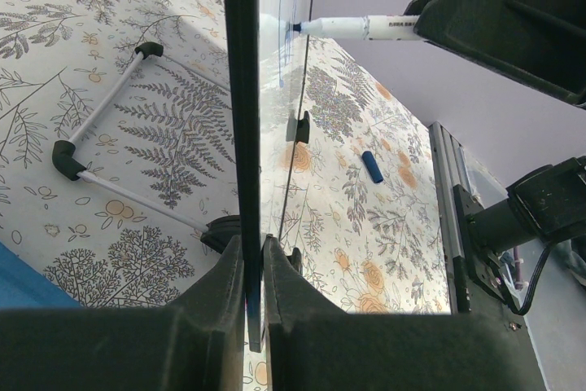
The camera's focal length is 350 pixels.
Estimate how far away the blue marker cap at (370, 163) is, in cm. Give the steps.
Actual size ≈ 4.5 cm
Endpoints: (364, 152), (380, 182)
Size in the image = √((380 − 364)² + (182 − 152)²) = 34 px
Distance from the camera = focal length × actual size / size in the image = 350 × 4.5 / 34 = 46.3 cm
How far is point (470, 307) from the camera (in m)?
0.381
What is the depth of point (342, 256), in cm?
32.0
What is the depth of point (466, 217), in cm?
50.4
